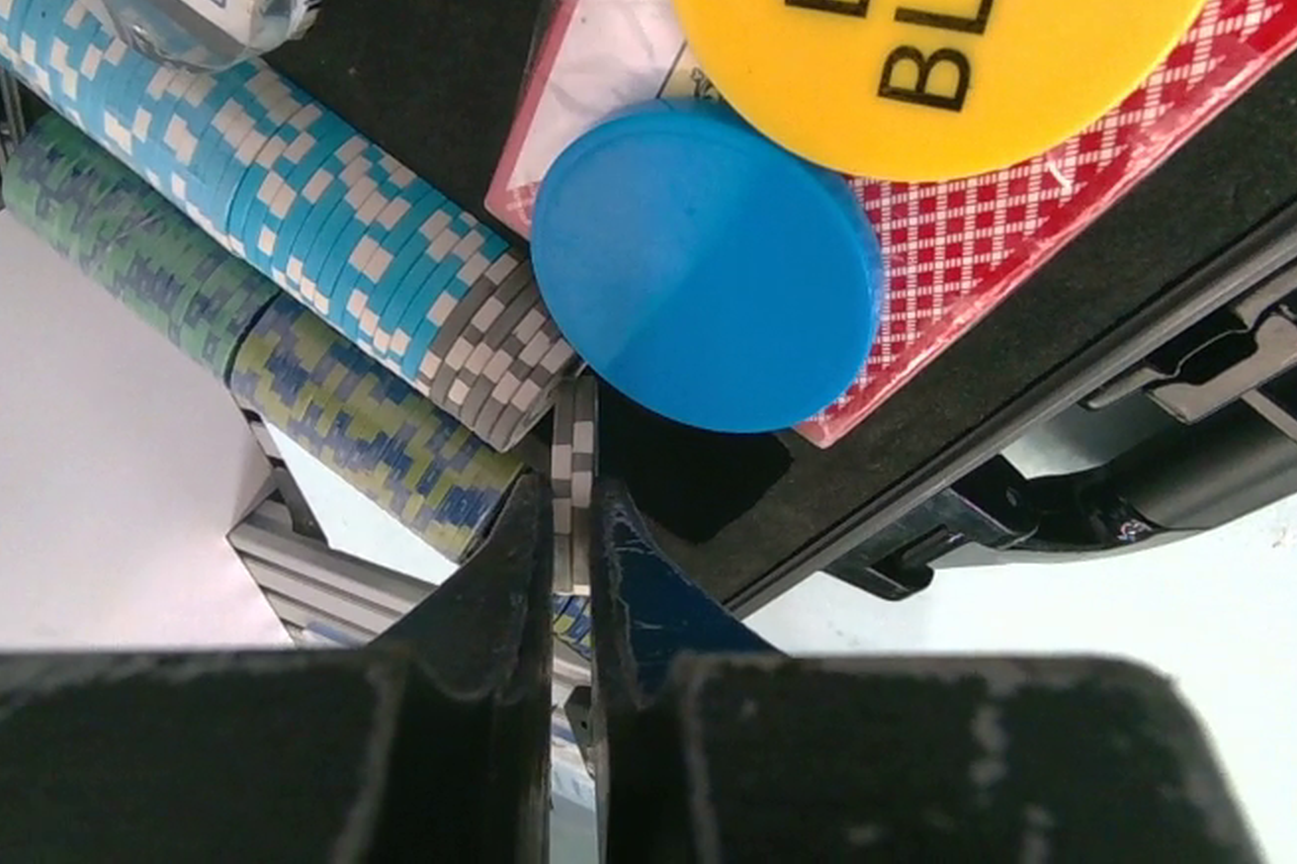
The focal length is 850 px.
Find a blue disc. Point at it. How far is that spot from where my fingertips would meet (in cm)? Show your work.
Where the fingertips would meet: at (575, 493), depth ≈ 14.9 cm
Blue disc: at (704, 242), depth ≈ 11.0 cm
Ahead = object depth - fingertip depth = 11.0 - 14.9 = -3.9 cm
Right of the fingertips ≈ 1.7 cm
Down from the fingertips ≈ -3.7 cm
Total distance = √(ahead² + right² + down²) = √((-3.9)² + 1.7² + (-3.7)²) = 5.6 cm
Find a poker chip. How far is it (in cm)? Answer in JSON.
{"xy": [309, 202], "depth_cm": 14.6}
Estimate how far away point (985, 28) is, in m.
0.079
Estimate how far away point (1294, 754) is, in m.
0.198
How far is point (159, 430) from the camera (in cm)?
40.9
